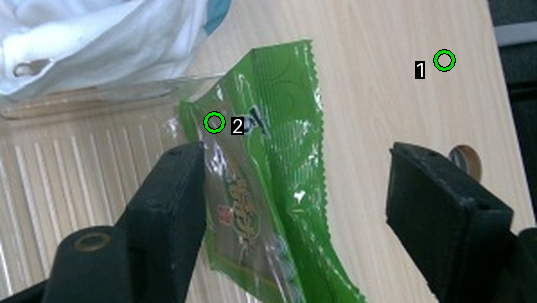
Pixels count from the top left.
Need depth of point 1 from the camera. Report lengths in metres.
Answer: Roughly 0.369 m
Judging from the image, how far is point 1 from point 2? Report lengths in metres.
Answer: Roughly 0.278 m
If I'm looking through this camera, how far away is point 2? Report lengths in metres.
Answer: Roughly 0.181 m
